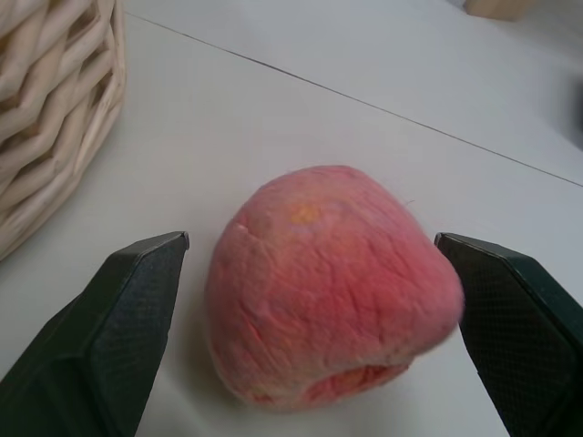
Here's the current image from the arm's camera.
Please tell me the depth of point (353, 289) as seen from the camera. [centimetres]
about 6.8 cm

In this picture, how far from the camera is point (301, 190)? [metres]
about 0.085 m

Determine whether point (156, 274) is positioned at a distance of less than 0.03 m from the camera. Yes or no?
no

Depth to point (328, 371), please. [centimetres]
about 7.2 cm

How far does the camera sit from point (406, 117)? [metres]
about 0.213 m

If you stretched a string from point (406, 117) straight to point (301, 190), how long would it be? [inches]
about 6.1 in

